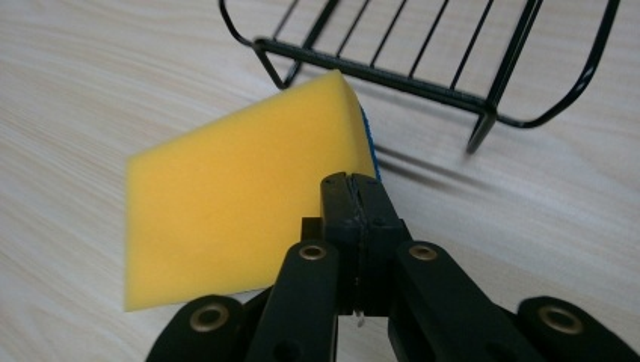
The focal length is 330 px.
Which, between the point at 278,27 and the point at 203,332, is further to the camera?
the point at 278,27

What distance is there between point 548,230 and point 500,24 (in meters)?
0.114

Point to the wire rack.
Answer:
(423, 52)

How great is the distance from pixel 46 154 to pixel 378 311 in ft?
0.804

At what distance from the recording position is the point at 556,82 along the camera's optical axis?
6.38 inches

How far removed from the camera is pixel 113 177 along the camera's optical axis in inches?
7.85

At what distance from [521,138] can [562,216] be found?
40 millimetres

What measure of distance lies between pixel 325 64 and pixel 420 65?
2.89 inches

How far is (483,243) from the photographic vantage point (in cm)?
14.5

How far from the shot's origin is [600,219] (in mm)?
138

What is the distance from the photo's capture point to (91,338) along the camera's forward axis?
168mm

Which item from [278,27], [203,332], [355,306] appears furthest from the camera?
[278,27]

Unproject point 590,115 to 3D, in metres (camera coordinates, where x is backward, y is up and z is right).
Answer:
(-0.153, 0.031, 0.129)

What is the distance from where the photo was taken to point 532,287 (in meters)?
0.135

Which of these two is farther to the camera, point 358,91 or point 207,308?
point 358,91

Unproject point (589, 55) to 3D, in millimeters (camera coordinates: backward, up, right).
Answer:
(-164, 64, 136)

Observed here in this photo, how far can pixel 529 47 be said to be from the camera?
0.561 feet

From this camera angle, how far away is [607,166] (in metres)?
0.145

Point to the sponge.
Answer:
(227, 204)
